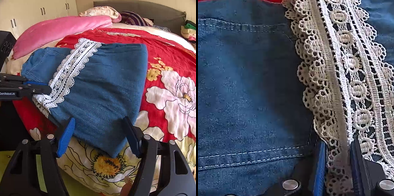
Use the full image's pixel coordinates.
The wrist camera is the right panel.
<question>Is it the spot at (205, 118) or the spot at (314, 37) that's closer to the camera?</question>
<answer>Between the spot at (205, 118) and the spot at (314, 37), the one that comes first in depth is the spot at (205, 118).</answer>
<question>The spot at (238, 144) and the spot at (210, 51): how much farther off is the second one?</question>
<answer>The spot at (210, 51) is more remote from the camera than the spot at (238, 144) by 0.020 m.</answer>
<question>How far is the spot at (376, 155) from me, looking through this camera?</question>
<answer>The z-distance from the camera to the spot at (376, 155) is 0.114 m.</answer>
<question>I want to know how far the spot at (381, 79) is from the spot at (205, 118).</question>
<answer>Taking depth into account, the spot at (381, 79) and the spot at (205, 118) are 0.118 m apart.</answer>
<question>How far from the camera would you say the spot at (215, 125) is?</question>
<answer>The camera's distance to the spot at (215, 125) comes out to 0.102 m.</answer>
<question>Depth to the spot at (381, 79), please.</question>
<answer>The distance from the camera to the spot at (381, 79) is 0.131 m.</answer>
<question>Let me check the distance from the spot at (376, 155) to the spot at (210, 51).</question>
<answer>The distance of the spot at (376, 155) from the spot at (210, 51) is about 0.128 m.</answer>
